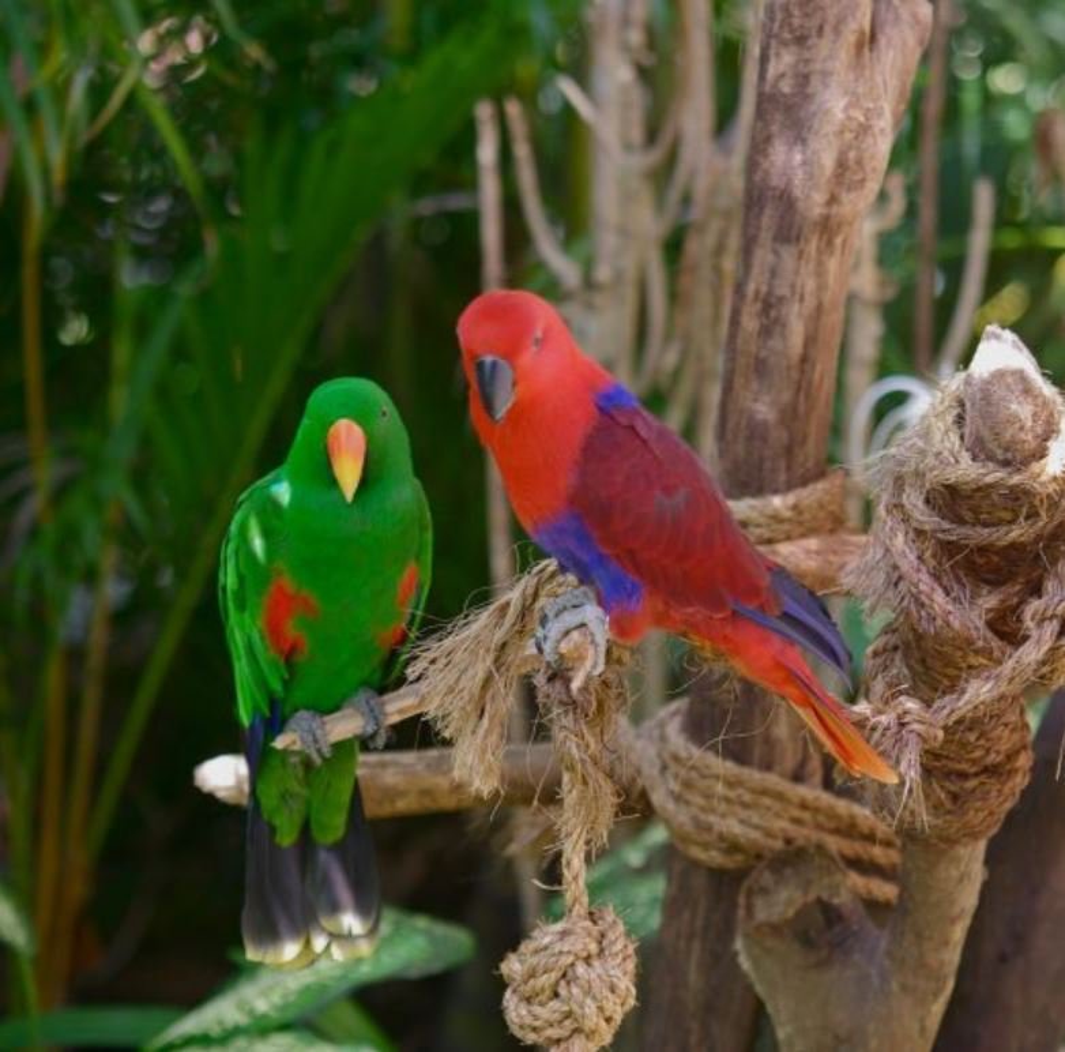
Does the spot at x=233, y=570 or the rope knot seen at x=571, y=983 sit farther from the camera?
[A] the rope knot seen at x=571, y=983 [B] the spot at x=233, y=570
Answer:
B
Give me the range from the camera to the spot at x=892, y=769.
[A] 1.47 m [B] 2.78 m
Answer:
A
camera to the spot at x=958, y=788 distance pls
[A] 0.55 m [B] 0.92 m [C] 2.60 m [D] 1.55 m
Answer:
D
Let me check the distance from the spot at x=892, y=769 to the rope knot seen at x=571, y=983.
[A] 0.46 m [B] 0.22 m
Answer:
B
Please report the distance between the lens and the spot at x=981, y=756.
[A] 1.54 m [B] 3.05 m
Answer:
A
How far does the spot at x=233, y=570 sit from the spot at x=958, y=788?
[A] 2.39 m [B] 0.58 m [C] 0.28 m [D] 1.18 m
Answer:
B
